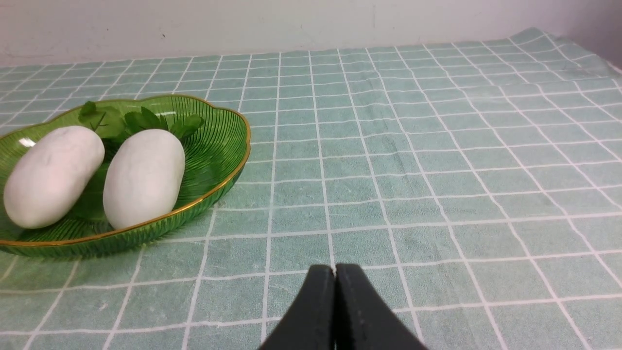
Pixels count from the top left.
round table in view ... False
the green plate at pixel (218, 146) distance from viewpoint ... 46 centimetres
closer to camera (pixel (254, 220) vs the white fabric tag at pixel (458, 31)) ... Not found
